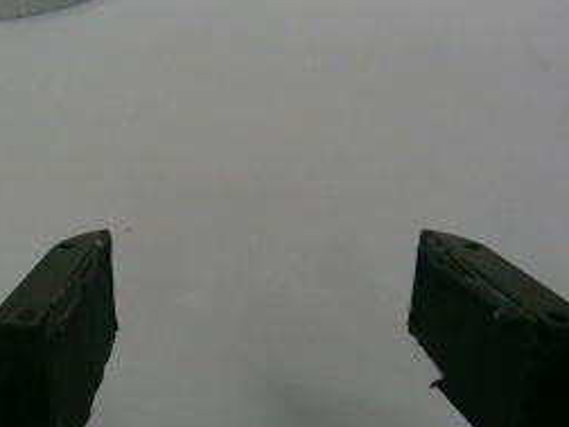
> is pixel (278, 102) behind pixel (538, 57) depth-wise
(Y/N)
N
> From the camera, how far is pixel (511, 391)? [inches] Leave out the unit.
2.9
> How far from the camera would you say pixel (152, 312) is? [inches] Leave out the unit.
5.7
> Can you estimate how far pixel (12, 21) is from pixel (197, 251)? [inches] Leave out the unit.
6.5
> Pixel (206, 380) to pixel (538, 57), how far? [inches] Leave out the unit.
8.6
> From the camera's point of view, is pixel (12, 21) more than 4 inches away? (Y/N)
Y
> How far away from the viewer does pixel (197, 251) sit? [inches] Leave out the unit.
6.3
